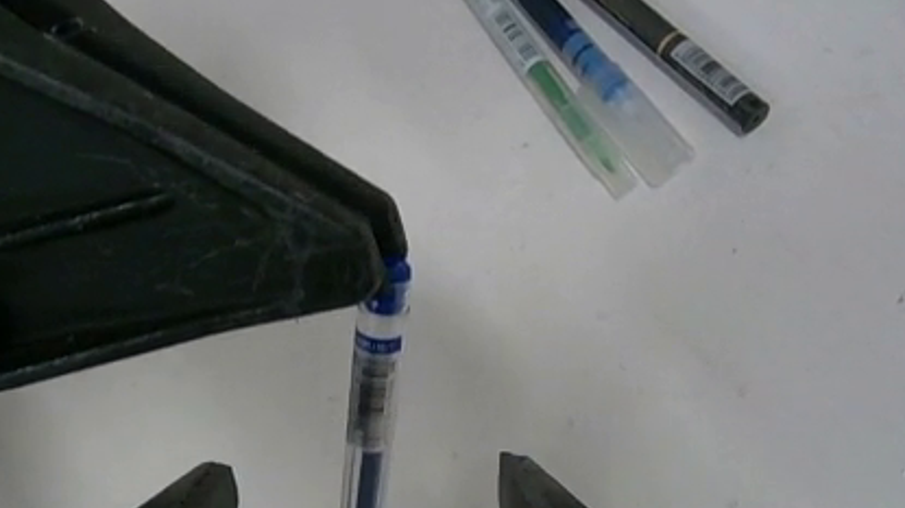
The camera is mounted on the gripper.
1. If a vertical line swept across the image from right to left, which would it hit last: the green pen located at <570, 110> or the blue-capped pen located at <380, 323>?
the blue-capped pen
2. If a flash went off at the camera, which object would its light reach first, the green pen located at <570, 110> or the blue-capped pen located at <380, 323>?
the blue-capped pen
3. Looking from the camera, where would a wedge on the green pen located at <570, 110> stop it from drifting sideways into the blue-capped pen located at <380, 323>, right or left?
left
